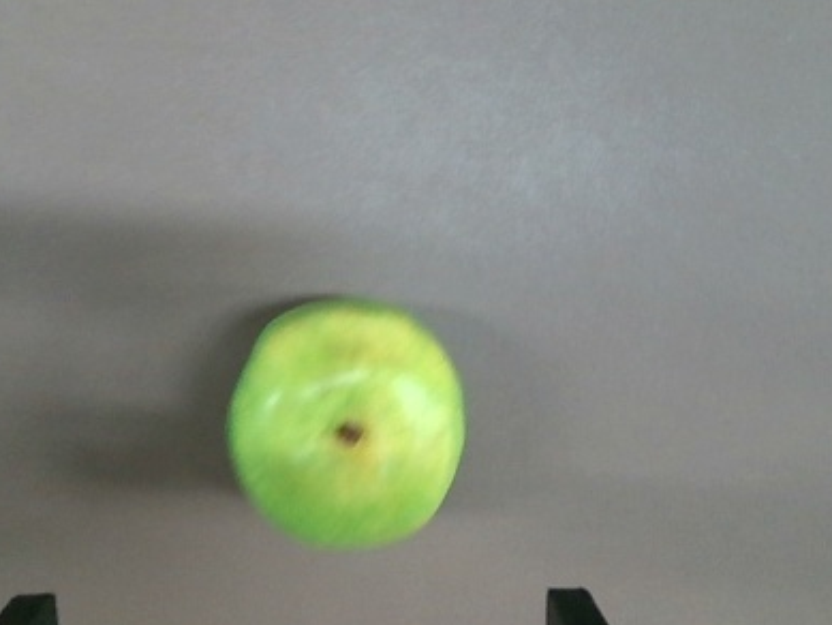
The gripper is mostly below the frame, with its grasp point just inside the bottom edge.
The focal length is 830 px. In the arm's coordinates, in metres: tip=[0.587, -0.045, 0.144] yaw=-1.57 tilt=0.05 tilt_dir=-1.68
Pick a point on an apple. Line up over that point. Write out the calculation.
Apple: pixel (345, 407)
Spot straight below the gripper: (303, 475)
Gap right in the image ≈ 0.013 m
Gap up in the image ≈ 0.020 m
Image right, in the arm's axes = (cos(yaw), sin(yaw)) = (cos(-1.57), sin(-1.57)) = (0.001, -1.000)
Image up, in the arm's axes = (-sin(yaw), cos(yaw)) = (1.000, 0.001)
Move = gap right * image right + gap up * image up = 0.013 * (0.001, -1.000) + 0.020 * (1.000, 0.001) = (0.020, -0.013) m
Target = tip + move = (0.587, -0.045) + (0.020, -0.013) = (0.607, -0.058) m
Length of the move = sqrt(0.020^2 + (-0.013)^2) = 0.024 m
Lined up to begin with (within 0.02 m)? 0.024 >= 0.02, so no
